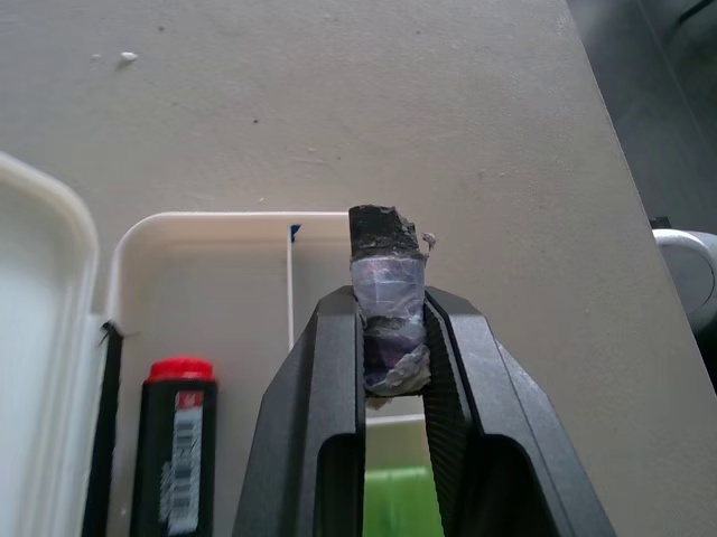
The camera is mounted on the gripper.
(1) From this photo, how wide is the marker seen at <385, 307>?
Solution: 1.3 cm
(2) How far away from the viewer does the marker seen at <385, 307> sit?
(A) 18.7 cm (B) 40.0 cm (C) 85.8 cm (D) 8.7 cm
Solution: D
